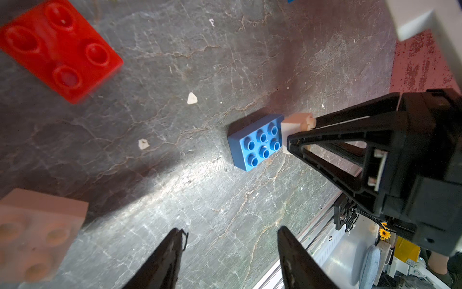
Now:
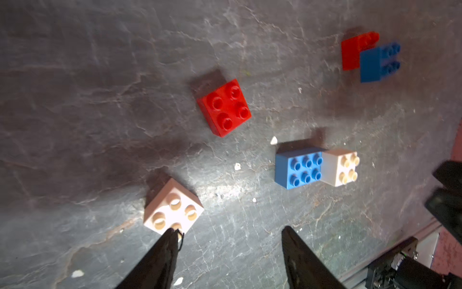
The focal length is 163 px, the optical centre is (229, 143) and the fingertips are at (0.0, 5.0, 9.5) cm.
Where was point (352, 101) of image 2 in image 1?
[287, 34]
